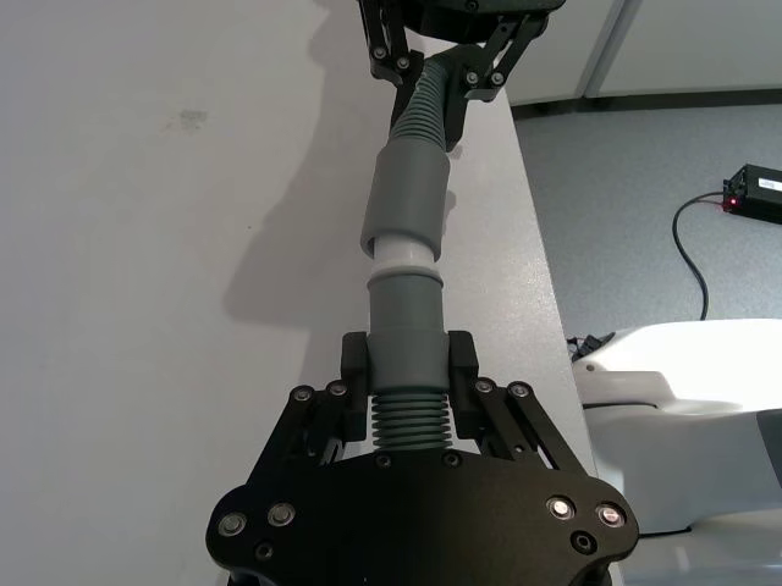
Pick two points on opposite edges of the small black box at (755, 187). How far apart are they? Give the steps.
Actual size ≈ 11.3 cm
Edges: (749, 217), (760, 166)
Size in the image = √((760 − 749)² + (217 − 166)²) = 52 px
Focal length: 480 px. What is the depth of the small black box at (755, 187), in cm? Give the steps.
Distance from the camera = focal length × actual size / size in the image = 480 × 11.3 / 52 = 104.3 cm
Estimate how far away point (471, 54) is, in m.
0.206
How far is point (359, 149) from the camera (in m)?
0.304
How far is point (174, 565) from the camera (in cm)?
18.7
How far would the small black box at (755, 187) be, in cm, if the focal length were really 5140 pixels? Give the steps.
Distance from the camera = focal length × actual size / size in the image = 5140 × 11.3 / 52 = 1117.0 cm
